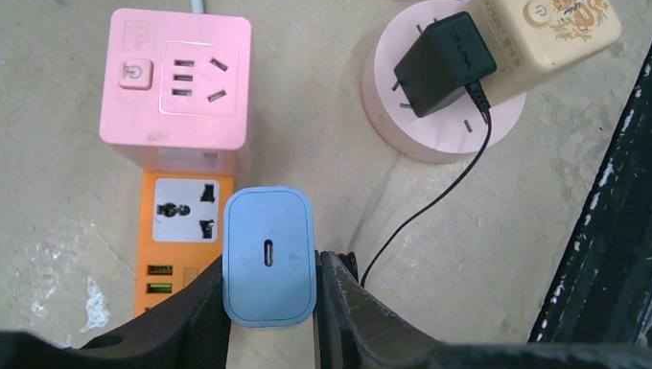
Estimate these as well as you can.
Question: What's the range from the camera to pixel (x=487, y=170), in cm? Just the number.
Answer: 28.6

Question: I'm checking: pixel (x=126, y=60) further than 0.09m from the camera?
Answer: Yes.

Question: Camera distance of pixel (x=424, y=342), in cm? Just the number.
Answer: 7.4

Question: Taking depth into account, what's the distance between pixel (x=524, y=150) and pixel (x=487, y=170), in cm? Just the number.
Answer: 3.2

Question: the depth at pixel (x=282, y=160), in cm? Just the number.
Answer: 26.1

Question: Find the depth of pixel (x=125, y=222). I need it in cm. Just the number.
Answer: 23.8

